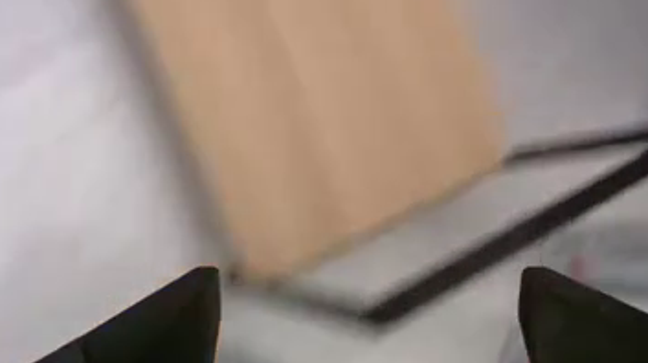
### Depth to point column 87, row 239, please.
318 mm

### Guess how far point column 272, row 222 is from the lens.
316 mm

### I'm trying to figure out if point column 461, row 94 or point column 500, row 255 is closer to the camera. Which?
point column 500, row 255

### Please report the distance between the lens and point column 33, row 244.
307 mm

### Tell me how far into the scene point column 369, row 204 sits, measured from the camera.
344 mm

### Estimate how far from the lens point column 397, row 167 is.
355 mm

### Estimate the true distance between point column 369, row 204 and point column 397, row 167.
30 mm

